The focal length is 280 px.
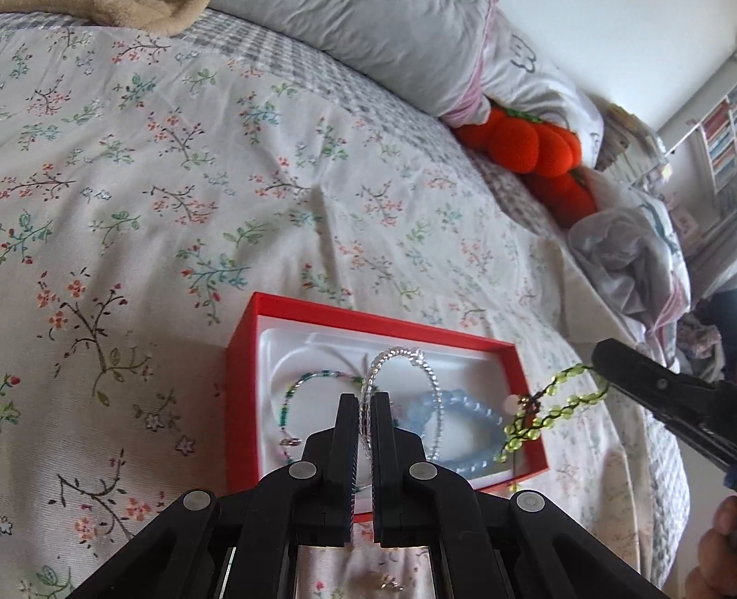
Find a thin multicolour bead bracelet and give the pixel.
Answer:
(295, 391)

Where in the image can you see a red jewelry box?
[239, 363]

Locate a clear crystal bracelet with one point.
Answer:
(411, 354)

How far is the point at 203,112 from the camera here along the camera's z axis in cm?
24.9

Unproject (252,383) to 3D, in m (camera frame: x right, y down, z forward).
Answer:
(-0.041, 0.026, 0.112)

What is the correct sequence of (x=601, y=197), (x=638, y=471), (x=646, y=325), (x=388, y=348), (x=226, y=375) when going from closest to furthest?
(x=226, y=375)
(x=388, y=348)
(x=638, y=471)
(x=646, y=325)
(x=601, y=197)

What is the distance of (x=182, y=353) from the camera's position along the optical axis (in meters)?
0.15

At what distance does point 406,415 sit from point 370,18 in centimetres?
60.4

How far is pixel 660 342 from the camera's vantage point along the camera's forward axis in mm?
593

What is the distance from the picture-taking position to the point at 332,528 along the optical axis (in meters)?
0.06

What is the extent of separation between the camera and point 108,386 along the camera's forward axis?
119 mm

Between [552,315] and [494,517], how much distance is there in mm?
503

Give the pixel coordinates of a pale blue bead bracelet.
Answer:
(465, 414)

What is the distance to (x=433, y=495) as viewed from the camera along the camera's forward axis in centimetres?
6.9

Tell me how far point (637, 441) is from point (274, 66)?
2.302 feet

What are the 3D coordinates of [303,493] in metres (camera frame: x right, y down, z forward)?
(-0.015, 0.043, 0.070)

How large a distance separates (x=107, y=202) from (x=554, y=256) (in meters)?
0.58

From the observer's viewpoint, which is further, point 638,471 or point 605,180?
point 605,180

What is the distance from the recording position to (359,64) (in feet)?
1.67

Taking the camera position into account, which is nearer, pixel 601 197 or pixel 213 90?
pixel 213 90

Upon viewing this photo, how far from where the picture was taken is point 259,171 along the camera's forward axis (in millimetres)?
278
